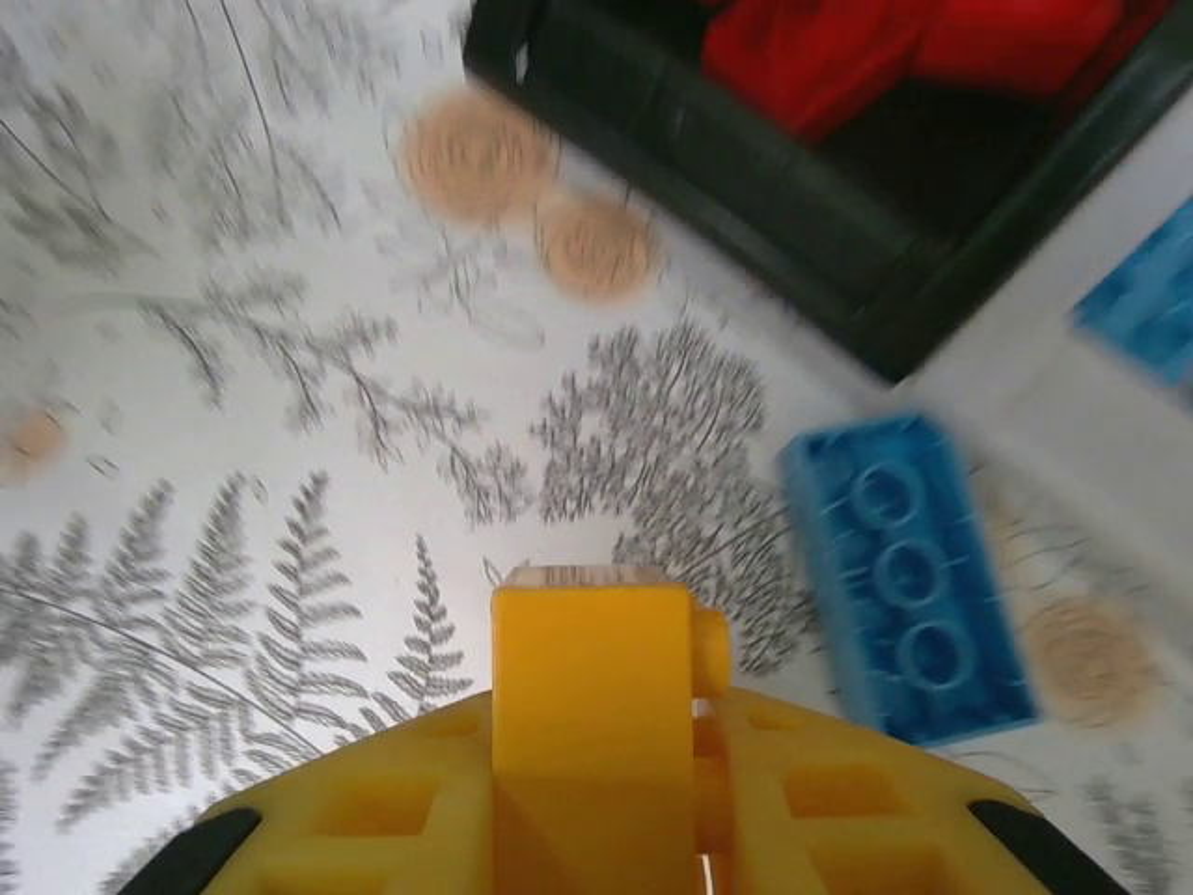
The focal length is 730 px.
To put the blue brick @ (918, 633) at the image centre by turning the camera, should the camera turn left or right?
right
Is it correct to say that the blue brick @ (918, 633) sits nearer to the camera than the yellow lego @ (610, 772)?
no
If this photo were turned upside down, would the blue brick @ (918, 633) show up to the left or right of the yellow lego @ (610, 772)?
left
